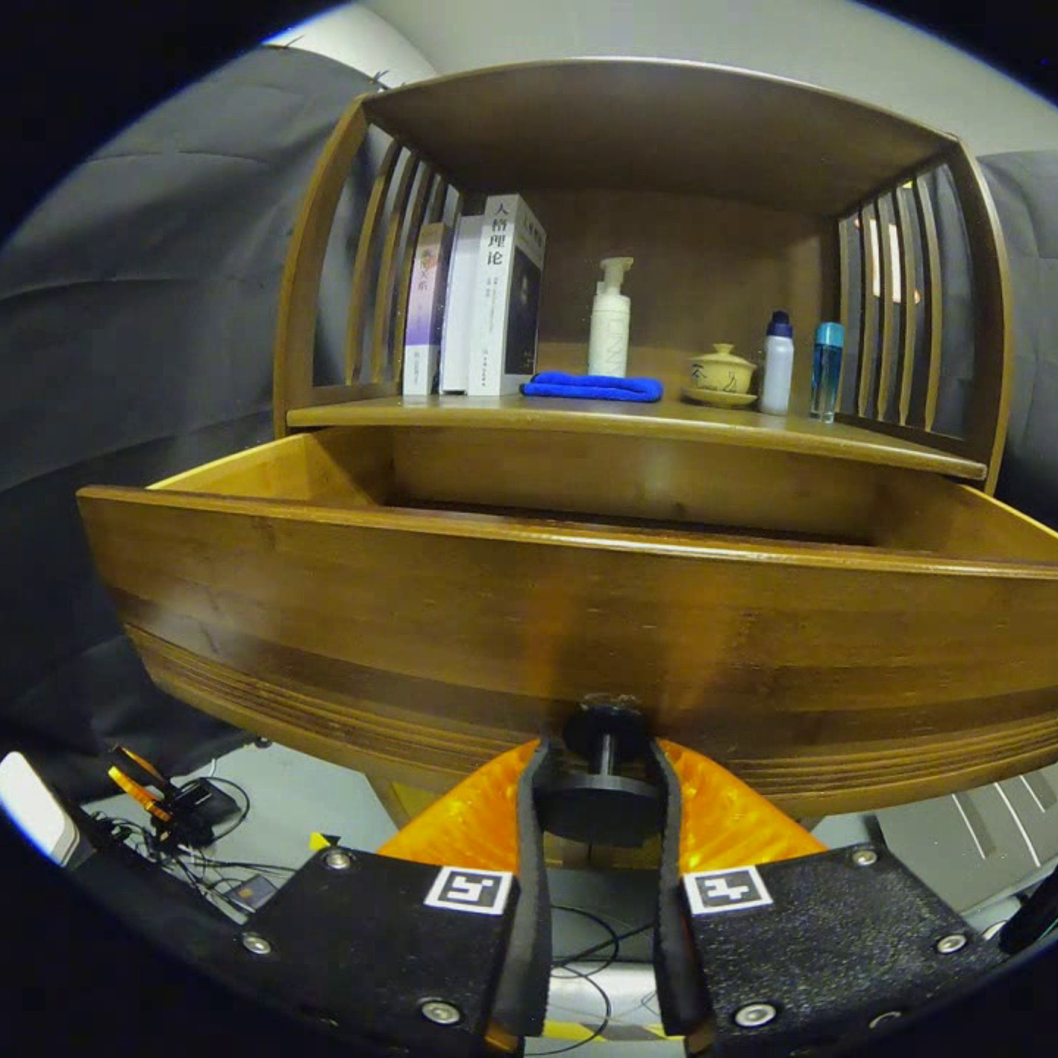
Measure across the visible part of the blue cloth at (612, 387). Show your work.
Actual span ≈ 13.9 cm
Edge pixels: (526, 383), (663, 390)
Apparent span = sqrt((663 - 526)^2 + (390 - 383)^2) = 137 px
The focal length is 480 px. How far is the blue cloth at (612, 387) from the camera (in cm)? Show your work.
Distance = focal length * actual span / apparent span = 480 * 13.9 / 137 = 48.7 cm
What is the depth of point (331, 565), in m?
0.133
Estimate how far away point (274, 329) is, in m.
0.706
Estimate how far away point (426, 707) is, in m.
0.154
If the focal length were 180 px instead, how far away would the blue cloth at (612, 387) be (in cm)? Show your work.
Distance = focal length * actual span / apparent span = 180 * 13.9 / 137 = 18.3 cm
